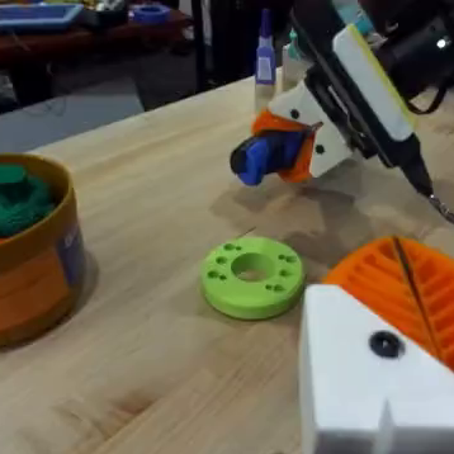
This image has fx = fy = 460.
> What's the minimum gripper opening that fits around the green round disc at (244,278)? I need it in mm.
approx. 86 mm
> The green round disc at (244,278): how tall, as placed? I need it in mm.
approx. 22 mm
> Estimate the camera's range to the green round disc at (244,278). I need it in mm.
approx. 411 mm
